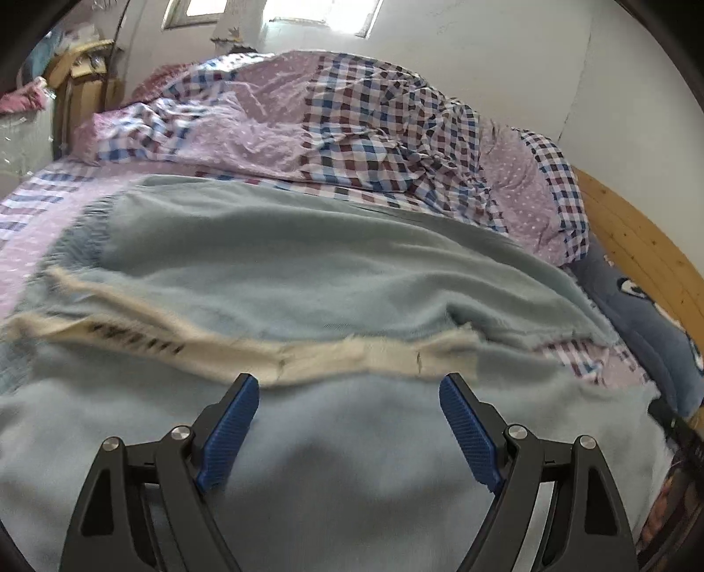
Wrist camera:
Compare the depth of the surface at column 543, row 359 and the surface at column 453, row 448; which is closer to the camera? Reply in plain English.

The surface at column 453, row 448 sits closer.

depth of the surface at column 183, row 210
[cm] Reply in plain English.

I'd say 19.9 cm.

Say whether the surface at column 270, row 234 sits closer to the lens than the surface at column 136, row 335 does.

no

